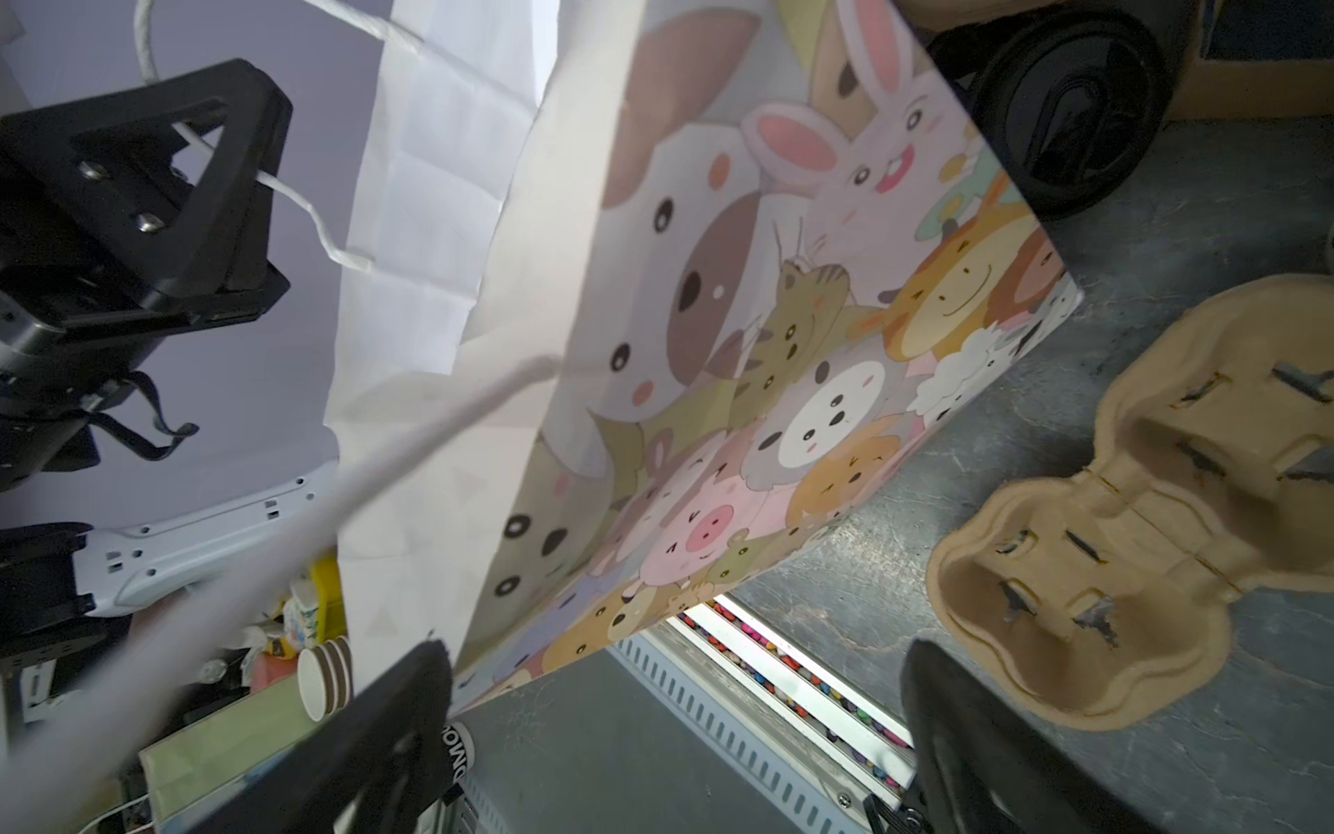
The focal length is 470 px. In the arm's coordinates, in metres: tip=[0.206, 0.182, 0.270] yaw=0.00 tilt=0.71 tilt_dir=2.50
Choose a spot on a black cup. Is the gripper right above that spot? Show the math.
Black cup: at (1060, 115)
Spot straight below the gripper: (872, 488)
Offset right in the picture: about 0.072 m
Offset up in the picture: about 0.170 m
Picture right, in the arm's axes = (cos(yaw), sin(yaw)) = (cos(0.00), sin(0.00)) = (1.000, 0.000)
Picture up, in the arm's axes = (-sin(yaw), cos(yaw)) = (0.000, 1.000)
Move = offset right * picture right + offset up * picture up = 0.072 * (1.000, 0.000) + 0.170 * (0.000, 1.000) = (0.072, 0.170) m
Goal = tip + move = (0.206, 0.182) + (0.072, 0.170) = (0.278, 0.352) m
Length of the move = sqrt(0.072^2 + 0.170^2) = 0.185 m
Lined up (within 0.02 m)? 0.185 >= 0.02, so no
